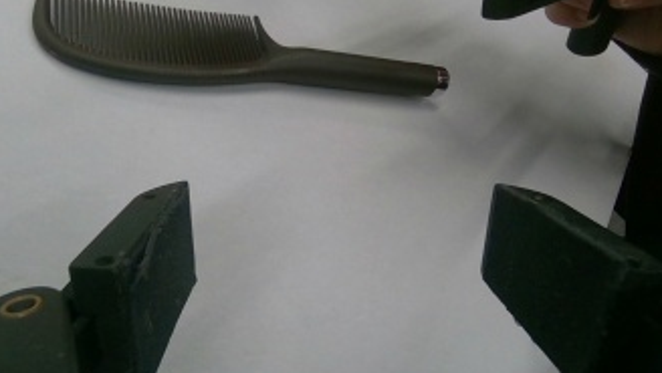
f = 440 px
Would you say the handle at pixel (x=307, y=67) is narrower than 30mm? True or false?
true
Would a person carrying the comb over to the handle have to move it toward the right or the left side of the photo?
right
